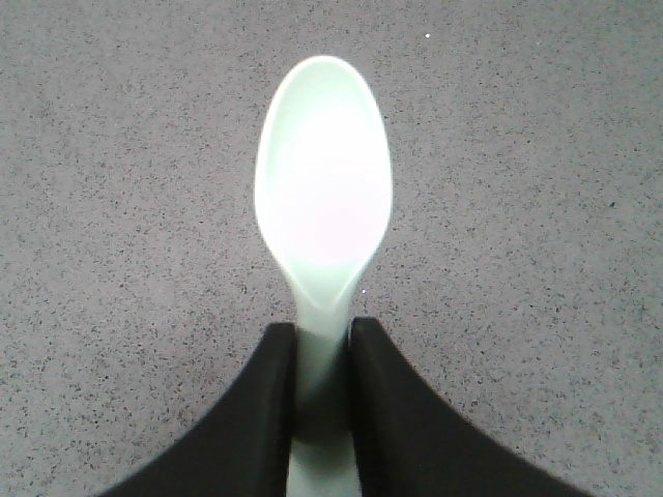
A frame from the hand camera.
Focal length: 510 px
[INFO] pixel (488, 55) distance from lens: 0.526 m.
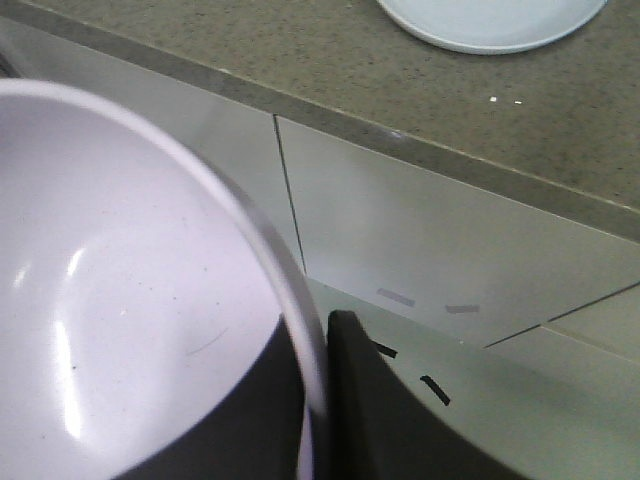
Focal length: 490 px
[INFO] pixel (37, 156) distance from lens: 0.129 m.
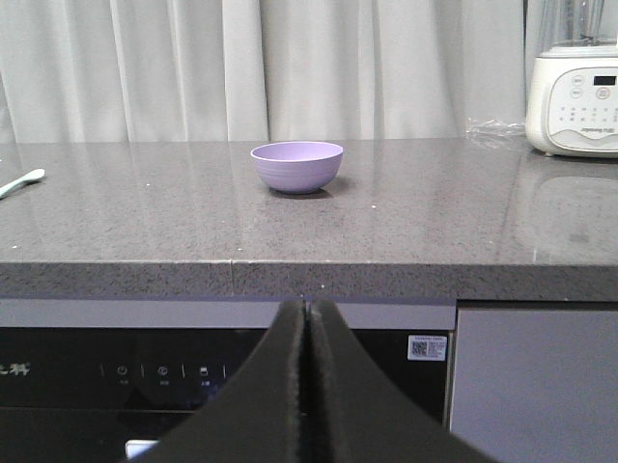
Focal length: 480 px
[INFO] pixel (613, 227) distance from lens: 0.522 m.
